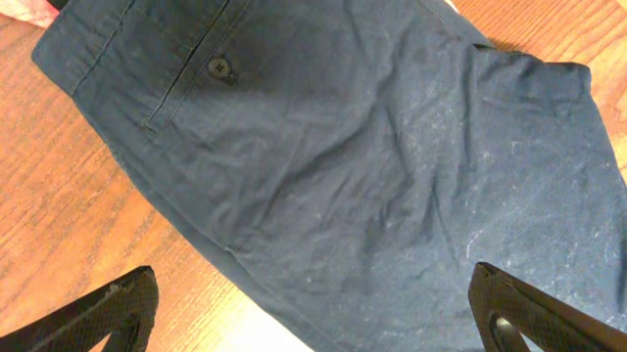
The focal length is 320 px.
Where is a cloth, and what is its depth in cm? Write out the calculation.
Pixel: (362, 153)
Endpoints: (129, 175), (619, 175)
Size in pixels = 619 - 129 = 490 px
Physical size ~ 39.7 cm
Distance = focal length * physical size / size in pixels = 320 * 39.7 / 490 = 25.9 cm
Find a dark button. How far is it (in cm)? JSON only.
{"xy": [218, 64], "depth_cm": 23.6}
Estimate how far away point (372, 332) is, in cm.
26.2
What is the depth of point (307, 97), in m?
0.244
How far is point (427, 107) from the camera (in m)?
0.246
